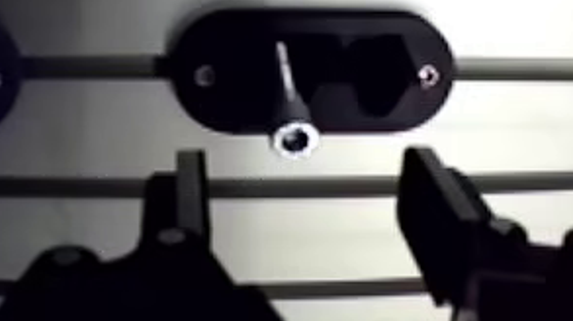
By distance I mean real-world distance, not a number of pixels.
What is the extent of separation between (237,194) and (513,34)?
12.6 centimetres

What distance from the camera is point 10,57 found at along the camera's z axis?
0.255 meters

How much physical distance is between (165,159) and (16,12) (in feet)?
0.260

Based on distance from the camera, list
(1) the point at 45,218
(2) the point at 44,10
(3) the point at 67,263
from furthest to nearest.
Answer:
(1) the point at 45,218
(2) the point at 44,10
(3) the point at 67,263

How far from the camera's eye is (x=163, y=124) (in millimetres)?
280

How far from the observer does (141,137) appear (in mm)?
282

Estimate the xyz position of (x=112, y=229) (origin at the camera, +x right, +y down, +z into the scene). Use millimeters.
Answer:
(-70, 29, 298)

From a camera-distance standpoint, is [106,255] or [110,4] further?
[106,255]

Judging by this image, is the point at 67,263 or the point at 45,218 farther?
the point at 45,218

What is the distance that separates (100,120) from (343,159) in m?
0.095

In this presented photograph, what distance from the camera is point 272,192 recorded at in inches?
11.88

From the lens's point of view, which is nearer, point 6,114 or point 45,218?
point 6,114

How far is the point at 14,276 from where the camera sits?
302 mm

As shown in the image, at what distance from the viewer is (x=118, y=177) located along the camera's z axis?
0.943 ft

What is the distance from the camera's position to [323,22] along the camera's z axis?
0.856 ft

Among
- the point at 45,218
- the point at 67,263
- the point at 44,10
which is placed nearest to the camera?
the point at 67,263

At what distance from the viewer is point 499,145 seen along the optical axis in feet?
0.991

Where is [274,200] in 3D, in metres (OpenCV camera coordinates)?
(-0.005, 0.016, 0.301)

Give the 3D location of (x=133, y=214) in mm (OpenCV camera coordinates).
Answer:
(-61, 22, 296)

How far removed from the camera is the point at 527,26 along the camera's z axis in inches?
11.06

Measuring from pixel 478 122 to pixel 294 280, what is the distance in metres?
0.101

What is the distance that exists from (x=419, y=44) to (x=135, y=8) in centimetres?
10.3

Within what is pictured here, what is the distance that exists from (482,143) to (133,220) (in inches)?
5.69
